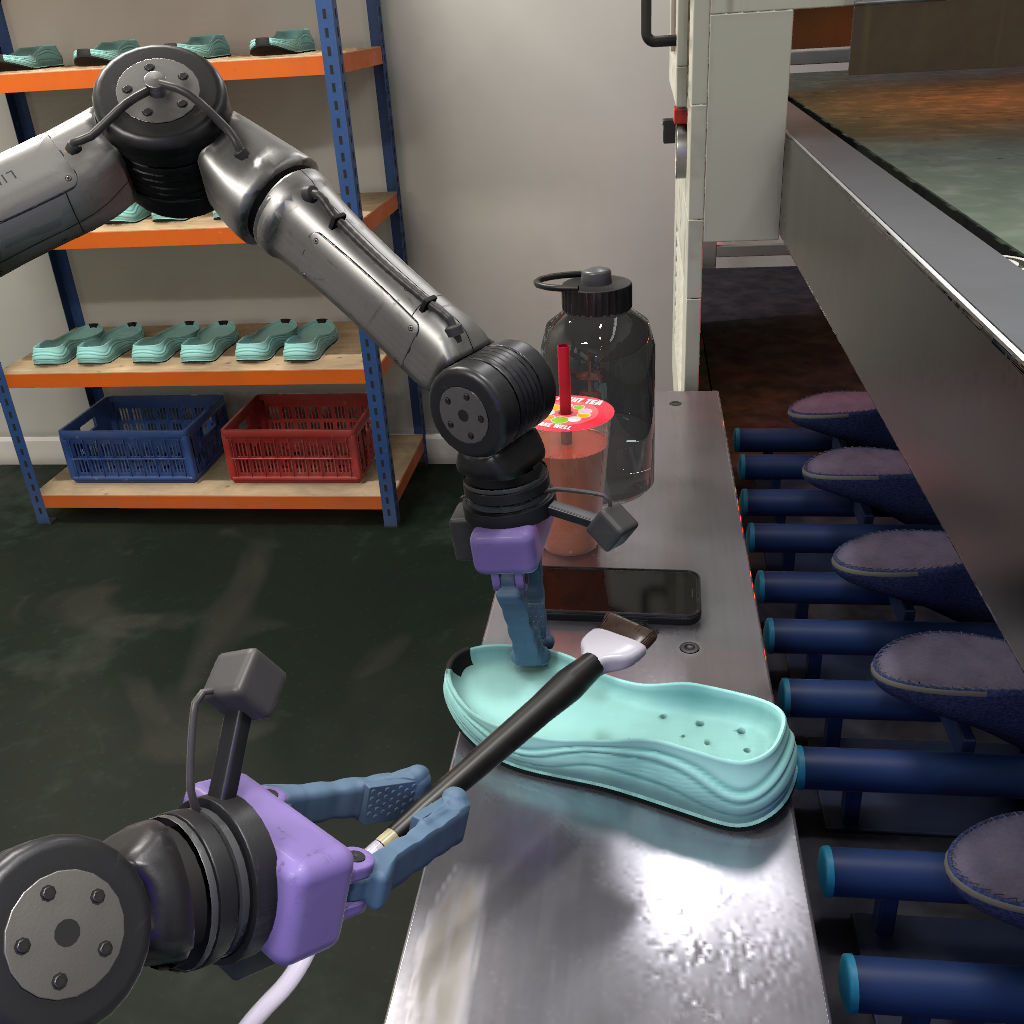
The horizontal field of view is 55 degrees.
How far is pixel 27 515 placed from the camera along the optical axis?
299.6cm

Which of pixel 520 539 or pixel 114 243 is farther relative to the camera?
pixel 114 243

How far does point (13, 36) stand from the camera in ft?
8.952

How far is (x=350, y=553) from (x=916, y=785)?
2062mm

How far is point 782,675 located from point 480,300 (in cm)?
212.9

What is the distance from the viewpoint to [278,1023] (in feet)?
4.674

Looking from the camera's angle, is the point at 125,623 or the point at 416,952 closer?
the point at 416,952

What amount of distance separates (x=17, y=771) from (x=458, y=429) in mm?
1685

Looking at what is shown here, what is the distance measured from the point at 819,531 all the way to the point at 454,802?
693 millimetres

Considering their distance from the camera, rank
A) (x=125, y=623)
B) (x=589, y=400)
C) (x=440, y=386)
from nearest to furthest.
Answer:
(x=440, y=386) → (x=589, y=400) → (x=125, y=623)

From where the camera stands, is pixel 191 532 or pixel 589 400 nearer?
pixel 589 400

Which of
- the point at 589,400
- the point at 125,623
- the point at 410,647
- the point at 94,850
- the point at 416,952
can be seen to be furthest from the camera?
the point at 125,623

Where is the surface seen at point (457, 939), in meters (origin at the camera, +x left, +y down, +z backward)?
(0.032, 0.254, -0.582)

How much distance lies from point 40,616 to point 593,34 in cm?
205.5

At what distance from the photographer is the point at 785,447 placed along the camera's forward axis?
1.326 metres

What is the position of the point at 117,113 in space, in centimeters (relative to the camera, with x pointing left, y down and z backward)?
(27.4, -27.7, -68.2)

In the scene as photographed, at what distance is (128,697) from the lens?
2.145m

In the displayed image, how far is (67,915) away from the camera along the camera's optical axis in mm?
338

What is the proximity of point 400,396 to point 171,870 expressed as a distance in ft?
9.069

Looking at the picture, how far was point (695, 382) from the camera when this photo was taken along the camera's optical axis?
138.9 cm

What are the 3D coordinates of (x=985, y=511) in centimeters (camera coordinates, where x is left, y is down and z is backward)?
(-24.4, 0.0, -50.5)

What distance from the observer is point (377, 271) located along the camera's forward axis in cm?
68.6

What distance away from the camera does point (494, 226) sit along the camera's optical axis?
280.7 cm
